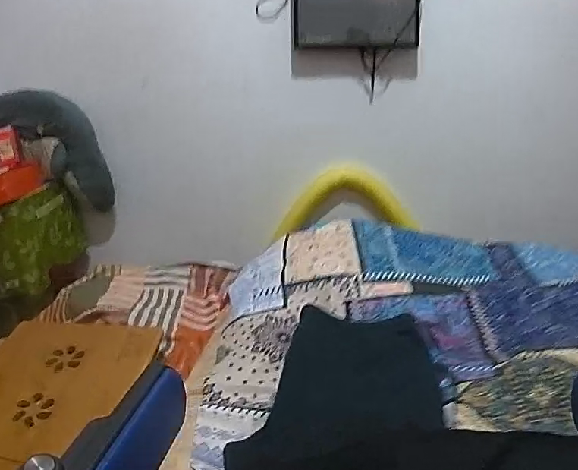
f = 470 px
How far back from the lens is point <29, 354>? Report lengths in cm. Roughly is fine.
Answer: 73 centimeters.
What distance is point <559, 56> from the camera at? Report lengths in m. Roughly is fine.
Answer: 1.35 meters.
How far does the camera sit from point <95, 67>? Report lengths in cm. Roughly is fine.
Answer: 150 centimeters.
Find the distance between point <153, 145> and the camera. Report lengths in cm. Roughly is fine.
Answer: 159 centimeters.
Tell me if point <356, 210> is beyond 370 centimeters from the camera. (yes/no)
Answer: No.
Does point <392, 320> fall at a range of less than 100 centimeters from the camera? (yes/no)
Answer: Yes.
